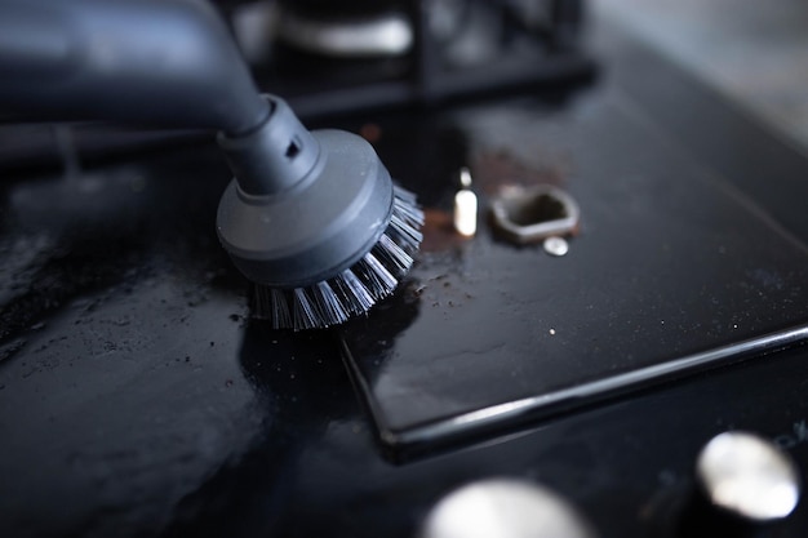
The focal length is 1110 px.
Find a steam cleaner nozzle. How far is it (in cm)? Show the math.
Location: (313, 222)
Edge pixels: (258, 127), (367, 310)
Apparent span = sqrt((367 - 258)^2 + (310 - 127)^2) = 213 px
Real span ≈ 5.2 cm
Depth = focal length * real span / apparent span = 1110 * 5.2 / 213 = 27.1 cm
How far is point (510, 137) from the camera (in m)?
0.373
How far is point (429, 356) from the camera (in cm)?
28.0
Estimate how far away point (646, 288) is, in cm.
29.9
